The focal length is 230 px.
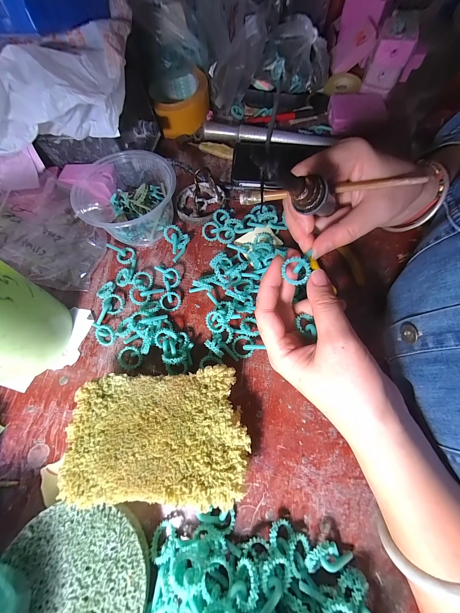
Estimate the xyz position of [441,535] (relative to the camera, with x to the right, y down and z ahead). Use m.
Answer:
(0.119, 0.129, 0.127)

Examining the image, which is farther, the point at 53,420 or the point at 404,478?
the point at 53,420

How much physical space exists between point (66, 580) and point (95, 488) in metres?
0.063

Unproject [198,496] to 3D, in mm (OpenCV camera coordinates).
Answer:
(-22, 134, 160)

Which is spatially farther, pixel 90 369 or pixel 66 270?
pixel 66 270

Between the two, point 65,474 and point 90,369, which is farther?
point 90,369

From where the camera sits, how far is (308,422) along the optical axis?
209mm

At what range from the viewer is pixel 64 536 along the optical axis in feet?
0.554

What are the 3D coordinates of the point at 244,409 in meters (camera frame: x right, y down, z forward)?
(0.014, 0.097, 0.215)

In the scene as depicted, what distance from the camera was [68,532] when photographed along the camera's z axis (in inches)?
6.67

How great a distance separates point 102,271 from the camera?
0.938ft

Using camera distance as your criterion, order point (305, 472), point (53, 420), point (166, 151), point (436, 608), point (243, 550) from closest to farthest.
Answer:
point (436, 608), point (243, 550), point (305, 472), point (53, 420), point (166, 151)

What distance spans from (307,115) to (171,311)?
0.407 metres

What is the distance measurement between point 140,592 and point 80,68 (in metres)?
0.432

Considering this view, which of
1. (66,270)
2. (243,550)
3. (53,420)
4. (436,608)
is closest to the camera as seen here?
(436,608)

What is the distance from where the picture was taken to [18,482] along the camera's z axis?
204mm

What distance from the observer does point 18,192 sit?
0.290 m

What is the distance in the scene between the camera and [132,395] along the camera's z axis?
0.608 ft

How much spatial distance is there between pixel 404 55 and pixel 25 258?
59.1 centimetres

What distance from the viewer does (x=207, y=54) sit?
1.157 ft

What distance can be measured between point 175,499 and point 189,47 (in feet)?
1.825

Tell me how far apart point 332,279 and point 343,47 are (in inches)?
18.46

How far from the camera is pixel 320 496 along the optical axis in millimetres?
188
